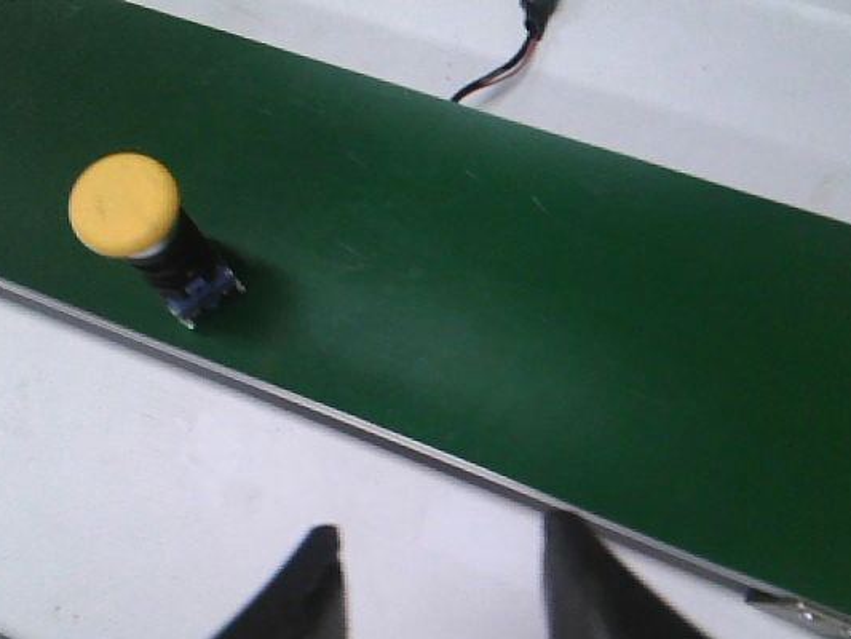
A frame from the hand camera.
the yellow button depth along approach from fingertips (cm) = 15.8
vertical TCP jog to the yellow button in wrist frame (cm) = 3.0 up
the yellow button horizontal offset from tool tip (cm) = 10.5 left
